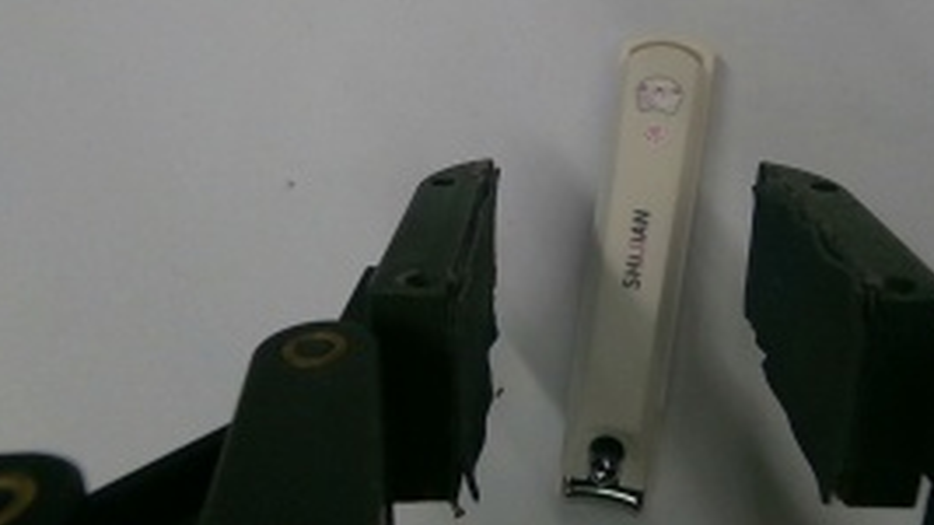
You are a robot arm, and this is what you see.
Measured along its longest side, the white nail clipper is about seven centimetres.
